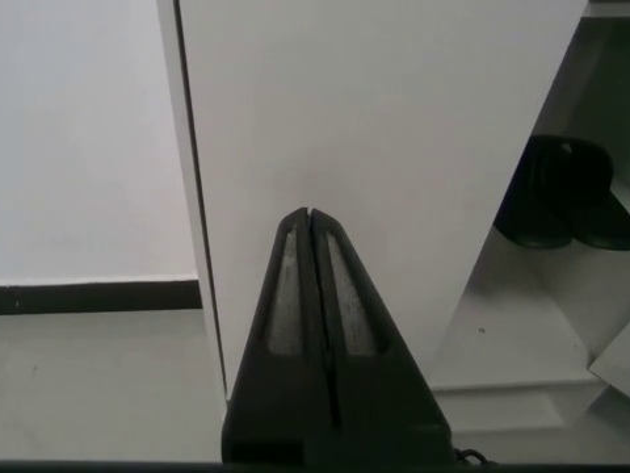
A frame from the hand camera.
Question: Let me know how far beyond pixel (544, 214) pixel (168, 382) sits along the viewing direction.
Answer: Compared with pixel (544, 214), pixel (168, 382) is farther from the lens by 9.0 inches.

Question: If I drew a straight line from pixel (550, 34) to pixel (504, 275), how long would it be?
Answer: Pixel (550, 34) and pixel (504, 275) sit about 20.8 inches from each other.

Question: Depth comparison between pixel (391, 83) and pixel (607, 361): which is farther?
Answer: Between pixel (391, 83) and pixel (607, 361), the object deeper in the scene is pixel (607, 361).

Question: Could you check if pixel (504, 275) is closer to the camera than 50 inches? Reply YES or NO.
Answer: YES

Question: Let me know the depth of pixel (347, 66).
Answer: The distance from the camera to pixel (347, 66) is 11.0 inches.

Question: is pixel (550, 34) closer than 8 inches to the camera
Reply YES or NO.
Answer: NO

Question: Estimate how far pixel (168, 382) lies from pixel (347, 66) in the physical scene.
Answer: The Euclidean distance from pixel (347, 66) to pixel (168, 382) measures 24.6 inches.

